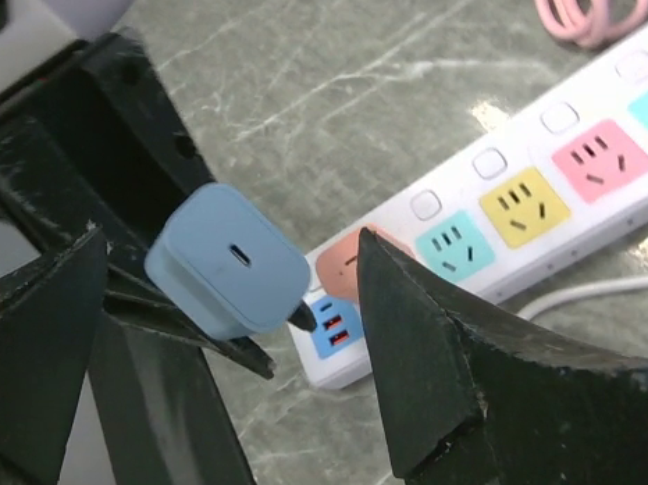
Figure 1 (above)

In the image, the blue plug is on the left.
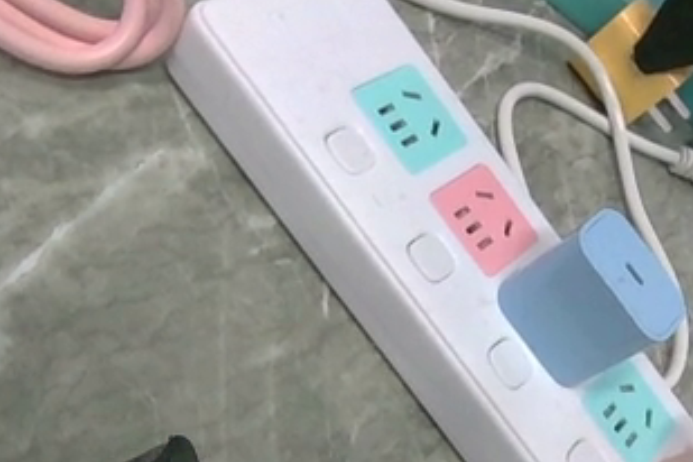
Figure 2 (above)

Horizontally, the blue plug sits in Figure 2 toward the right.
